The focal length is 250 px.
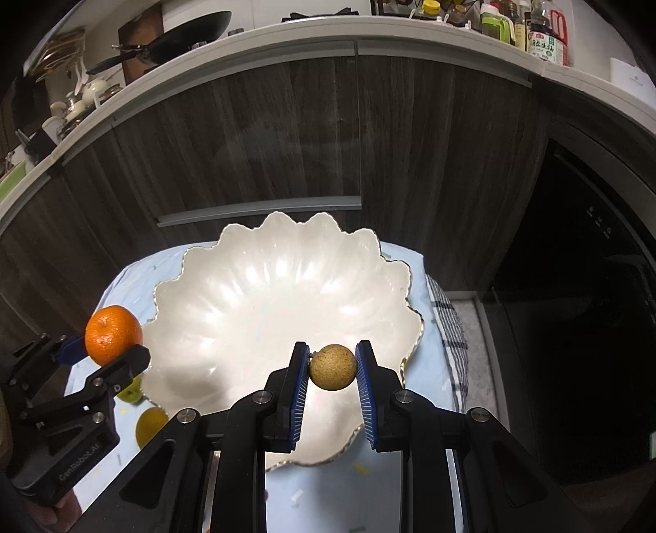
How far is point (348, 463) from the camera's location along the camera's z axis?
0.602ft

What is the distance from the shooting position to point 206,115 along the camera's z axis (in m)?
0.39

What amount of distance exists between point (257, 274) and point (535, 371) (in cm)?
62.7

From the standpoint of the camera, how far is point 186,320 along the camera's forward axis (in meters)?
0.27

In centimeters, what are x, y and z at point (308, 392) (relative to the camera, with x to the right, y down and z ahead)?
(-2.2, 10.6, 22.9)

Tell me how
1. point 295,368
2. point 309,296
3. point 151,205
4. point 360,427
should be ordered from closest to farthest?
point 295,368
point 360,427
point 309,296
point 151,205

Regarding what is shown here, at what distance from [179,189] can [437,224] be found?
25.75 inches

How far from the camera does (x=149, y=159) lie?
447 mm

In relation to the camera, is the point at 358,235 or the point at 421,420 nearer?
the point at 421,420

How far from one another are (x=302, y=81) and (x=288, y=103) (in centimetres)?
5.2

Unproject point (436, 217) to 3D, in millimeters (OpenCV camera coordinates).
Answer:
(252, -157, 558)

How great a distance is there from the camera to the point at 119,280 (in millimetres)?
356

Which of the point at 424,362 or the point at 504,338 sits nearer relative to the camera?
the point at 424,362

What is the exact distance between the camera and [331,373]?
10.4 centimetres

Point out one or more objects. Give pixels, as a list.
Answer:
- counter (410, 30)

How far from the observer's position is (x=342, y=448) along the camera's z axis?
0.14 metres

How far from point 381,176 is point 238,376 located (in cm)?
45.4

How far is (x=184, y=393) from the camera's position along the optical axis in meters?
0.21
